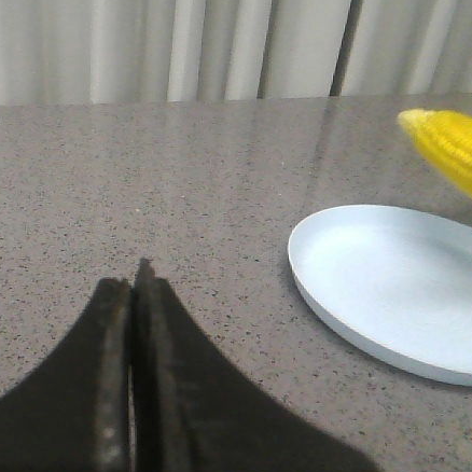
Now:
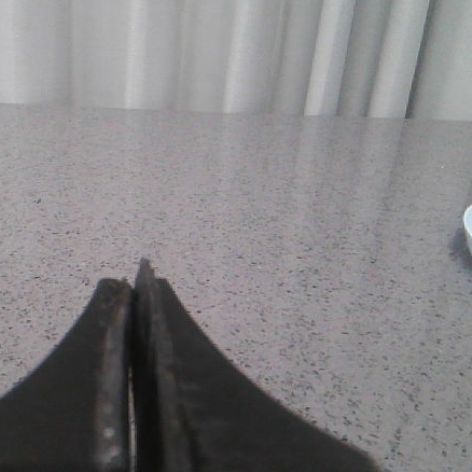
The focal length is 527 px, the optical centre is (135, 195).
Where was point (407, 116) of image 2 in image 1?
[259, 96]
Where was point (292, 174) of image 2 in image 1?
[151, 187]
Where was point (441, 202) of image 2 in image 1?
[277, 210]
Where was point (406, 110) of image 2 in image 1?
[258, 90]
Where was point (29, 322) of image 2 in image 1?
out of view
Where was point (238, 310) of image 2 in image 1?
hidden
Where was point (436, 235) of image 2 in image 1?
[269, 254]
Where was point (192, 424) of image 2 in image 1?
on the gripper
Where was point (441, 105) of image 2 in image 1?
[288, 84]
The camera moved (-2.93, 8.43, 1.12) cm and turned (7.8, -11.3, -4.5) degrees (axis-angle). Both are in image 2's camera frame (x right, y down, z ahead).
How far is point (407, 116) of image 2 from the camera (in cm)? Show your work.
In image 1: (259, 96)
Lens distortion: small
Corrected for the turn = (259, 96) rotated by (-7.8, 11.3, 4.5) degrees = (378, 179)
Parallax in y = 179 - 116 = 63 px
Pixels from centre = 179 - 195 = -16 px
Depth = (focal length * move down - pixels from centre * move ahead) / parallax = (527 * 8.43 - (-16) * 1.12) / 63 = (4442.61 - (-17.92)) / 63 = 4460.53 / 63 = 70.8 cm
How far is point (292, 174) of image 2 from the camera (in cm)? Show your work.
In image 1: (151, 187)
Lens distortion: small
Corrected for the turn = (151, 187) rotated by (-7.8, 11.3, 4.5) degrees = (255, 265)
Parallax in y = 265 - 174 = 91 px
Pixels from centre = 265 - 195 = 70 px
Depth = (focal length * move down - pixels from centre * move ahead) / parallax = (527 * 8.43 - 70 * 1.12) / 91 = (4442.61 - 78.4) / 91 = 4364.21 / 91 = 48.0 cm
